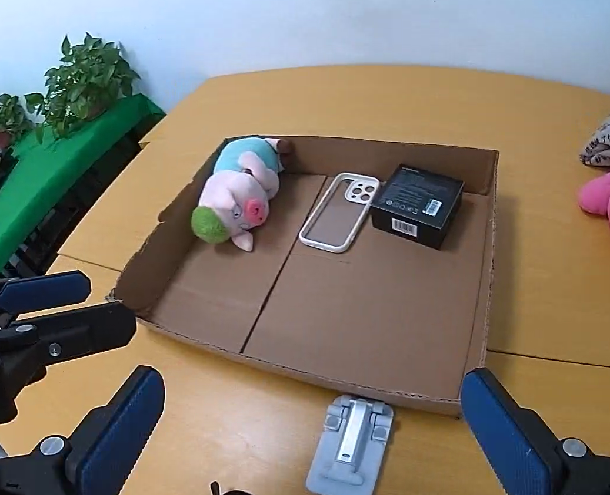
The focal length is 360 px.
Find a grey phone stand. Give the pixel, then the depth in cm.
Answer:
(353, 447), 29.7 cm

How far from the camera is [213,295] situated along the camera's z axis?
472mm

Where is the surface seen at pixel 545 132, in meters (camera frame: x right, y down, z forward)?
(0.459, -0.227, 0.560)

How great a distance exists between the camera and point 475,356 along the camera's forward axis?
313 mm

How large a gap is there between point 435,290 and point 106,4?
1.337m

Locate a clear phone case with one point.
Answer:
(338,211)

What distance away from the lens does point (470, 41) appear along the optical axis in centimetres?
72.6

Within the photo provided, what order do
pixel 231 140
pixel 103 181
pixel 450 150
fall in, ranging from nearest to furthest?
pixel 450 150
pixel 231 140
pixel 103 181

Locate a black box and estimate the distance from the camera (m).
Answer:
(417, 205), 0.442 m

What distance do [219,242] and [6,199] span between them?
3.459ft

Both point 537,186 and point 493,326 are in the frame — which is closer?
point 493,326

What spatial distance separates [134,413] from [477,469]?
320 mm

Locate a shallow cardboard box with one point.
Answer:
[485, 268]

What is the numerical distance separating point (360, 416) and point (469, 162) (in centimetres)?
35.7

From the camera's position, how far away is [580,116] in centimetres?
57.6

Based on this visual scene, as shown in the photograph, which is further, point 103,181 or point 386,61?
point 103,181

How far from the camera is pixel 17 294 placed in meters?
0.141

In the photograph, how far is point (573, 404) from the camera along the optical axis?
271 mm

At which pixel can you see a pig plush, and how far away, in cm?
[238, 199], 47.2 cm

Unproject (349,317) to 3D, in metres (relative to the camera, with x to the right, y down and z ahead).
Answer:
(0.051, 0.080, 0.407)

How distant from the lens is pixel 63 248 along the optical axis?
2.136ft

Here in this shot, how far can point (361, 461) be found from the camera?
29.3cm
